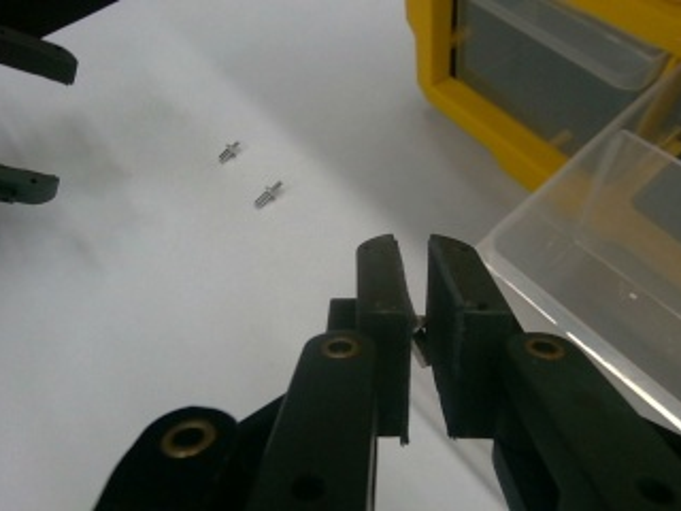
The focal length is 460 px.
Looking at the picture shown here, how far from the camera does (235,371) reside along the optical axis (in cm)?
24.3

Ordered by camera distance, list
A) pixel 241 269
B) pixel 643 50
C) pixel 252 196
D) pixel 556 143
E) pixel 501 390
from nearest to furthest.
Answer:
1. pixel 501 390
2. pixel 643 50
3. pixel 556 143
4. pixel 241 269
5. pixel 252 196

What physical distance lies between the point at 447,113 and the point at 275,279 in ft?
0.48

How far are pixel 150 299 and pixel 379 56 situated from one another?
0.760 ft

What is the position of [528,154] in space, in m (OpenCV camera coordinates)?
(0.103, -0.055, 0.246)

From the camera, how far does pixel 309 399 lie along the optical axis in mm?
62

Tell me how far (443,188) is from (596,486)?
240 mm

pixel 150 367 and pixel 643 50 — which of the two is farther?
pixel 150 367

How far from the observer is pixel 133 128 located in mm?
347

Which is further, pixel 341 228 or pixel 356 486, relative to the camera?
pixel 341 228

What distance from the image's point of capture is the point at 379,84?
12.87 inches

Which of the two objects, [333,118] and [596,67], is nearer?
[596,67]

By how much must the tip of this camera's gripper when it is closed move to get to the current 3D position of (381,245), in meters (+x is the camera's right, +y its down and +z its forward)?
(-0.006, -0.009, 0.001)

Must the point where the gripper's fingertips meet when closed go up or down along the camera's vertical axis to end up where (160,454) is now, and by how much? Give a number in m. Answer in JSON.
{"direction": "down", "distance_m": 0.017}

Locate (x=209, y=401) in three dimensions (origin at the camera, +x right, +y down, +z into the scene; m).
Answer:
(-0.065, 0.074, 0.237)

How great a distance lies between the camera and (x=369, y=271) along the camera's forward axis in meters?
0.09

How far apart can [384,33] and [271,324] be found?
243 mm

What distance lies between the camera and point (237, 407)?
233 millimetres

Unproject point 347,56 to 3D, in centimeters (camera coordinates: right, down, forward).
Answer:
(0.6, -14.9, 34.7)

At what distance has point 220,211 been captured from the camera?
11.63 inches

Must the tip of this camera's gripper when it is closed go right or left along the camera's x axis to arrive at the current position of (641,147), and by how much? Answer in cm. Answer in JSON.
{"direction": "right", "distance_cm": 8.6}

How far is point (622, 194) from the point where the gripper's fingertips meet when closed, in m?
0.12

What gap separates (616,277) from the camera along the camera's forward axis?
22.8cm

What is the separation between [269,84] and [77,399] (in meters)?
0.24

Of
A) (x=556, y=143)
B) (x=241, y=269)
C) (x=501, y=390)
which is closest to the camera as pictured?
(x=501, y=390)

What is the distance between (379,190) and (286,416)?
233 millimetres

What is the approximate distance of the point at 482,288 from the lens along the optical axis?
0.273ft
